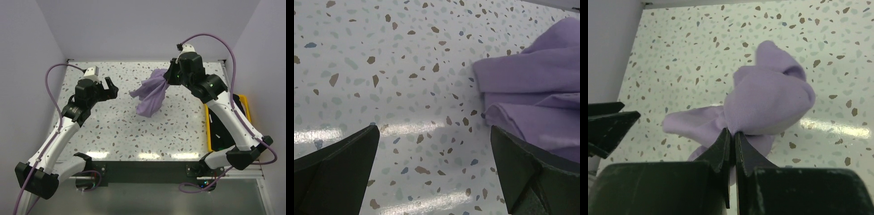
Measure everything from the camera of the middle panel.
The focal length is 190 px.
The gap between the jaw tips and the t-shirt at (540, 91) is about 9.5 inches.
